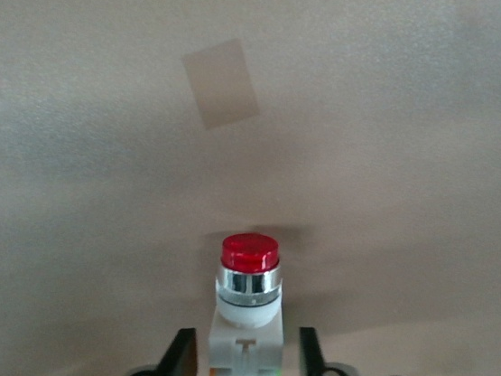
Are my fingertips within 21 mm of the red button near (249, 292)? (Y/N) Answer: N
